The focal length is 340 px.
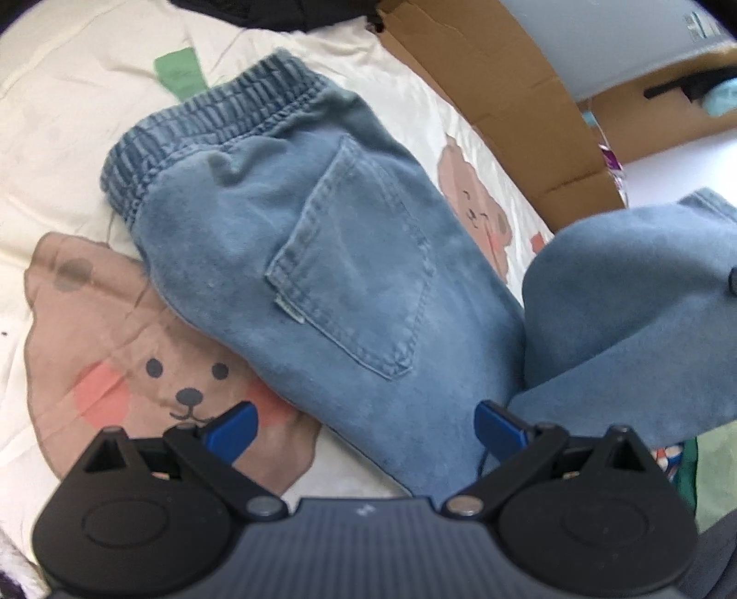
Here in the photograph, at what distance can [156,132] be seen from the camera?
130 mm

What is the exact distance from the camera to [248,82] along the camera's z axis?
0.542ft

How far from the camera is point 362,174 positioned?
0.233 m

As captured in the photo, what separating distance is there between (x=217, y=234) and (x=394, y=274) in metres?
0.139

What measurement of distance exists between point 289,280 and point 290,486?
131 mm

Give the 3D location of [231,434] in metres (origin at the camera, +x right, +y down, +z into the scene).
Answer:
(-0.045, 0.038, 0.102)

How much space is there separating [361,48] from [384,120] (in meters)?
0.127

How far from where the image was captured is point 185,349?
0.173 metres

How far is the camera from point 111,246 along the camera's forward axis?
0.505 feet

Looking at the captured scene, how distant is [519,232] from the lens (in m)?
0.533

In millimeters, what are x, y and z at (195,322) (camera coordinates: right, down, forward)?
(-86, 1, 154)

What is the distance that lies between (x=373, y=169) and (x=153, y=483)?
0.800 ft

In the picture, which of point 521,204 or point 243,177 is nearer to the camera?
point 243,177

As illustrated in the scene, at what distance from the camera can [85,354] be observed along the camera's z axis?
133mm

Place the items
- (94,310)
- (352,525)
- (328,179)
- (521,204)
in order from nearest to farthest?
(352,525) → (94,310) → (328,179) → (521,204)

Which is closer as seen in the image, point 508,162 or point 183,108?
point 183,108

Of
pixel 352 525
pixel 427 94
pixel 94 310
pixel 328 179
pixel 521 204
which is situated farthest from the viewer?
pixel 521 204

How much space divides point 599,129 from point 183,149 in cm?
79.1

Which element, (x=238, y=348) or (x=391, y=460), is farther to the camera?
(x=391, y=460)

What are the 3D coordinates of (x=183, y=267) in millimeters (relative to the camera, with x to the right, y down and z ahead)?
(-87, -25, 143)

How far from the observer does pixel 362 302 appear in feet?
0.730

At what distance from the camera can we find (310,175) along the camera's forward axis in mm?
201

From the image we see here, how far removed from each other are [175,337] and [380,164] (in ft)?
0.642
